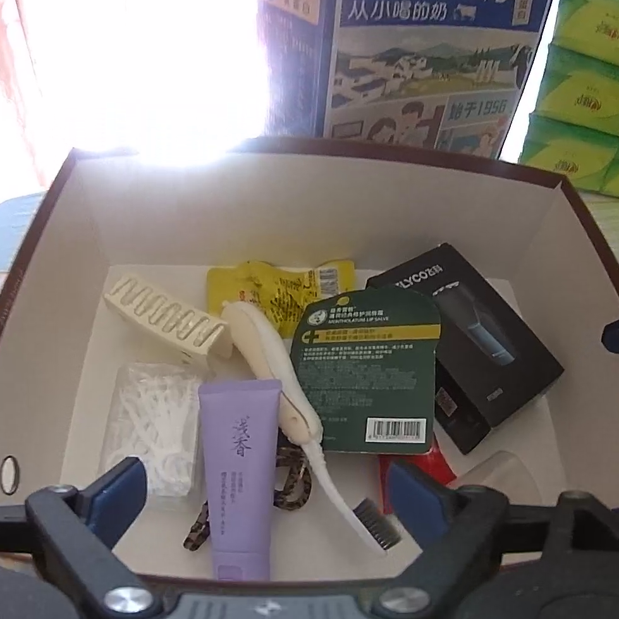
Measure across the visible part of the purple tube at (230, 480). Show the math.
Physical size ≈ 3.4 cm
Endpoints: (206, 480), (273, 480)
Size in the image = 273 - 206 = 67 px
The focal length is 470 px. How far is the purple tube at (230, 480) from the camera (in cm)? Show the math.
Depth = focal length × physical size / size in the image = 470 × 3.4 / 67 = 23.9 cm
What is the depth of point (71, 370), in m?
0.288
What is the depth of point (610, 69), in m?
0.318
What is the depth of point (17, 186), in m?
1.208
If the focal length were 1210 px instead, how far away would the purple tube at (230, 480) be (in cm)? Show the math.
Depth = focal length × physical size / size in the image = 1210 × 3.4 / 67 = 61.4 cm
